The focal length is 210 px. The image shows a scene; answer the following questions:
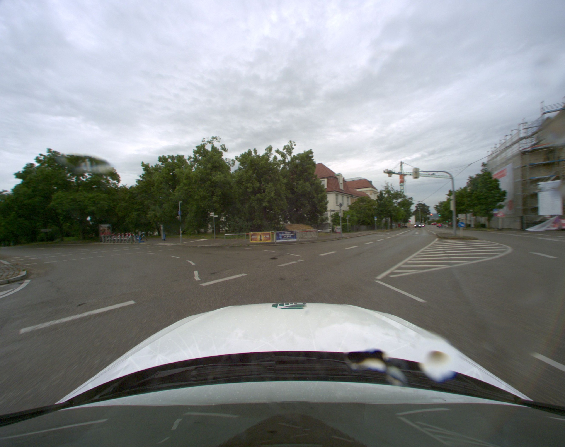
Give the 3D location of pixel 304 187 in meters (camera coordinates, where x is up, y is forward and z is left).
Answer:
(4.74, 29.18, -2.44)

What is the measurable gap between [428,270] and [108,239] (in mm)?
33735

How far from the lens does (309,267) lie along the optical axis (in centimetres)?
728

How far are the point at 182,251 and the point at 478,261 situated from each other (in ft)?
51.2

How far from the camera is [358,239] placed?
61.1 feet

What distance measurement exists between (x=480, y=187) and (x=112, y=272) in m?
46.4

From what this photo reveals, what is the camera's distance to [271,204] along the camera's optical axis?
79.8 ft

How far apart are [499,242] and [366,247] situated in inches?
337

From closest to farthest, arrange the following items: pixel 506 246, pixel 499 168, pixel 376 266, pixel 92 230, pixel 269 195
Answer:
pixel 376 266, pixel 506 246, pixel 269 195, pixel 499 168, pixel 92 230

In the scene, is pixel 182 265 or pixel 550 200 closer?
pixel 182 265

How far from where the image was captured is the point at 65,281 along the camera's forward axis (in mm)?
6477

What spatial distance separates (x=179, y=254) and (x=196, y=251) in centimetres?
111

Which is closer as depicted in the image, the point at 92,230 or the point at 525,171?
the point at 525,171

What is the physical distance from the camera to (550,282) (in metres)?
4.85

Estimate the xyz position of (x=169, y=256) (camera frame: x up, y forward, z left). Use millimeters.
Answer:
(-1892, 11840, 6549)

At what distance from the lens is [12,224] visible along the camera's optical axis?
178ft

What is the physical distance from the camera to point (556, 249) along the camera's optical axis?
9.77 m

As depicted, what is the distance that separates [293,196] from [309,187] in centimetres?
290

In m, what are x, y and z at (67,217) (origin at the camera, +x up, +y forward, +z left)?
(0.88, 44.77, 46.32)

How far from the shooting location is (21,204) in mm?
28101

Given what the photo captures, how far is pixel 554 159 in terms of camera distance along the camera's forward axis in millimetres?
29358

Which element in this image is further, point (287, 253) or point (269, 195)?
point (269, 195)

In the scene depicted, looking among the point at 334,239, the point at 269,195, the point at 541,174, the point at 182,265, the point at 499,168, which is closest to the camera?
the point at 182,265
